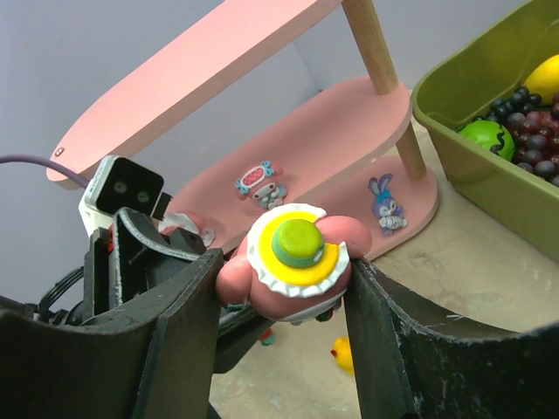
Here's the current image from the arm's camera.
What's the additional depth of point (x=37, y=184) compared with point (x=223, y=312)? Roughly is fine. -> Approx. 44 cm
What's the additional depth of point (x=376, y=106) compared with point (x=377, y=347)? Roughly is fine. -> Approx. 33 cm
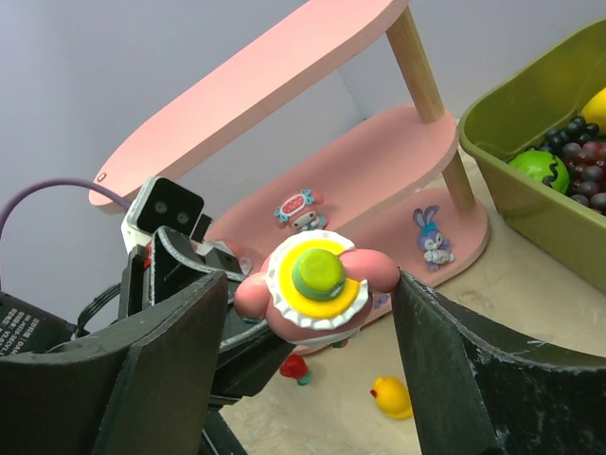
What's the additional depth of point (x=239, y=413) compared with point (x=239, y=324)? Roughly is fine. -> Approx. 39 cm
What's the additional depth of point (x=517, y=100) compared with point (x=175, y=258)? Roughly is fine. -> Approx. 27 cm
